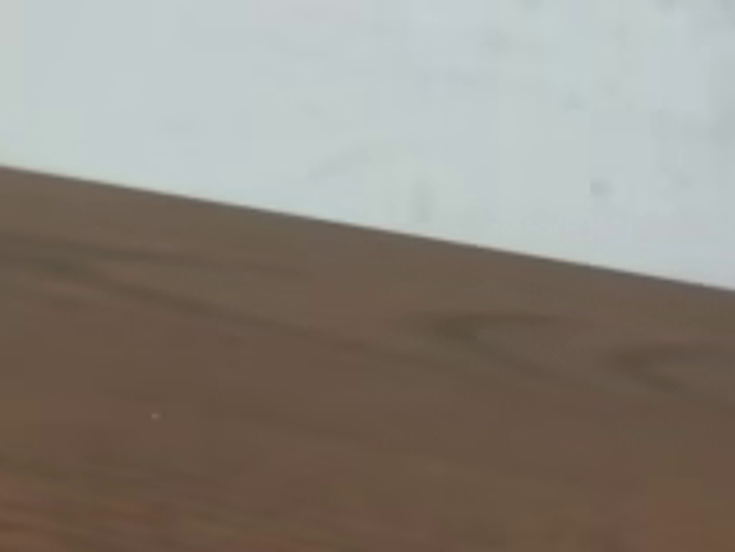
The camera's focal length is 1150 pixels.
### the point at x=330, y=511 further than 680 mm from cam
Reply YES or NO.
NO

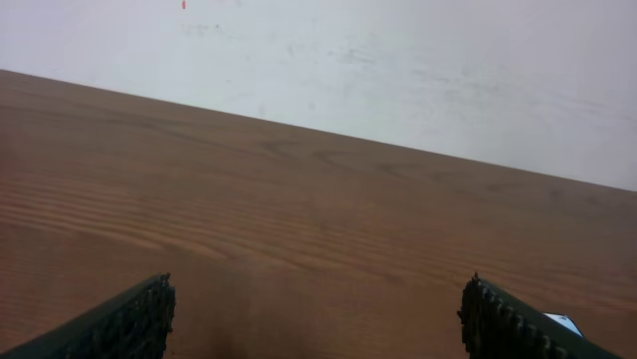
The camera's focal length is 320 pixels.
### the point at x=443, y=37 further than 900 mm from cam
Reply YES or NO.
NO

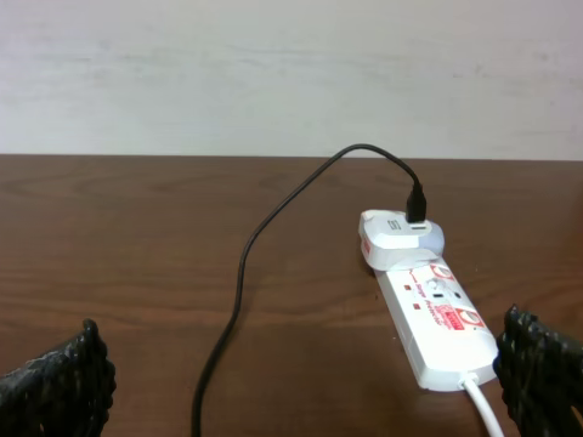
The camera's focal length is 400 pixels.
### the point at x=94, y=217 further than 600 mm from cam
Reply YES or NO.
NO

